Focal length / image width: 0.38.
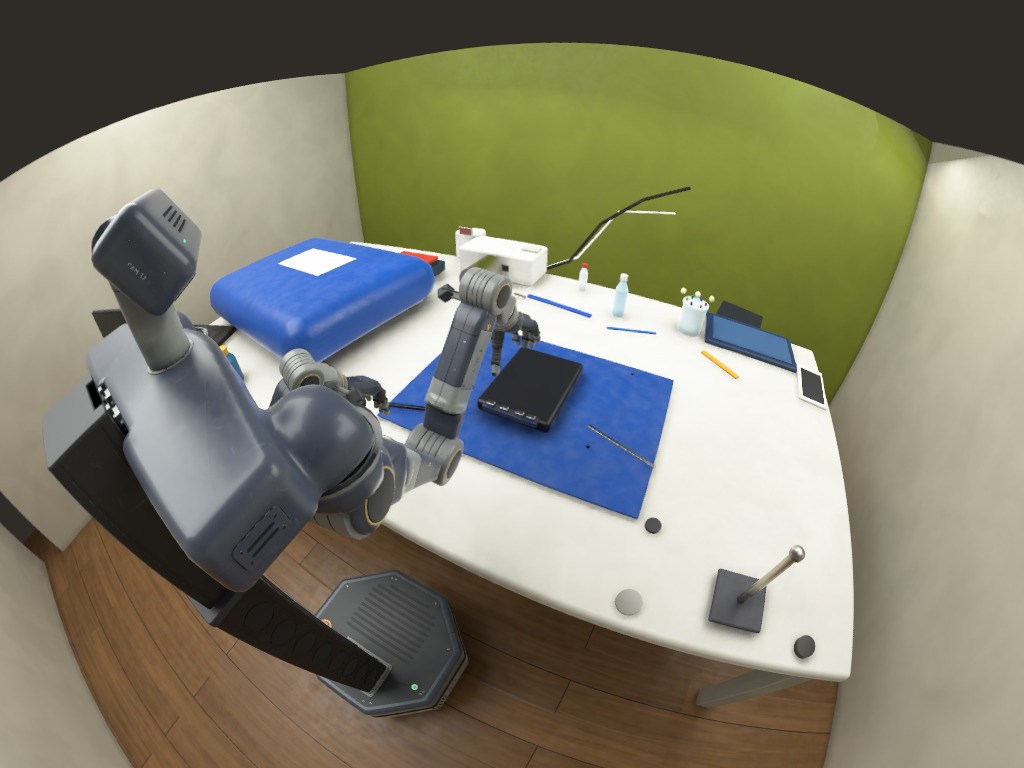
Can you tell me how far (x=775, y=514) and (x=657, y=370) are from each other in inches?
24.54

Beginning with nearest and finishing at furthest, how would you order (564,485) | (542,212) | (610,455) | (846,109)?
1. (564,485)
2. (610,455)
3. (846,109)
4. (542,212)

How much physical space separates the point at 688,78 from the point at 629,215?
2.945ft

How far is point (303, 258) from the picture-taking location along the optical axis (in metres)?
1.52

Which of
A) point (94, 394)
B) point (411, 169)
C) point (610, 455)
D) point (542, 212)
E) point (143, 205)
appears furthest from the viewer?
point (411, 169)

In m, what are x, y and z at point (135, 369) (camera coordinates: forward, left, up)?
(0.310, 0.448, 0.017)

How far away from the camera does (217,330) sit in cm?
143.3

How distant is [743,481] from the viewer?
2.968 feet

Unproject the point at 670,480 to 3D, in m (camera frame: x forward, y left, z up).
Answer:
(0.921, -0.405, -0.247)

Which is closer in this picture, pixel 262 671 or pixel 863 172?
pixel 262 671

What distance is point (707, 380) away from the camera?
1230 millimetres

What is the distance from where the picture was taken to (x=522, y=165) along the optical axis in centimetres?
216.1

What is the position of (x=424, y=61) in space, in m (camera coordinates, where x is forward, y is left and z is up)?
(1.917, 0.579, 2.135)

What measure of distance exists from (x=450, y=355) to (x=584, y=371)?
2.334 ft

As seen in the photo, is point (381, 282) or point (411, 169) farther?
point (411, 169)

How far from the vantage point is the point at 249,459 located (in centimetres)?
23.0

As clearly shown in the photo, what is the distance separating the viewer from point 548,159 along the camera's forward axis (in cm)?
207.0

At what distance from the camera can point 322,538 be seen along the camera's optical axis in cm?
151.8

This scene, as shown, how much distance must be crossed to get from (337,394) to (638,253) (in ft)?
7.30

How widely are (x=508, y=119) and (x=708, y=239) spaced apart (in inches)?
54.73

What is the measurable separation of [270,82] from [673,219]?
2.75 meters

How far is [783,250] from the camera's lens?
1735 millimetres

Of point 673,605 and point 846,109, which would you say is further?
point 846,109
